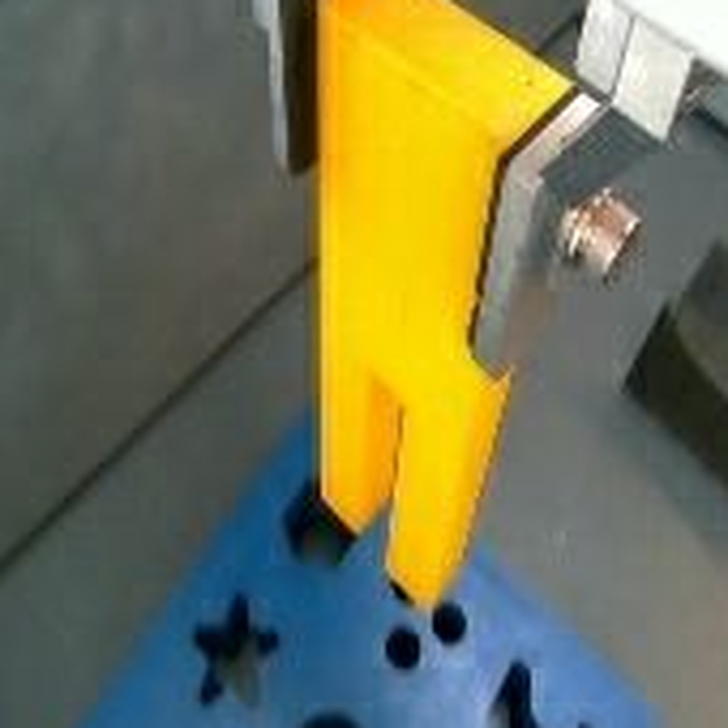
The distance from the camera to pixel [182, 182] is 0.445 m.
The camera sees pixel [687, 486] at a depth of 0.445 m.
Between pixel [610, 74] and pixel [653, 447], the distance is 0.402 m.
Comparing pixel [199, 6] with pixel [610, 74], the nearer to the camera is pixel [610, 74].
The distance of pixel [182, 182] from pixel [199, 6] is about 0.088 m.
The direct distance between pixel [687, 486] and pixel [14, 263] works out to 0.439 m.
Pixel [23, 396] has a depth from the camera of 0.405 m.
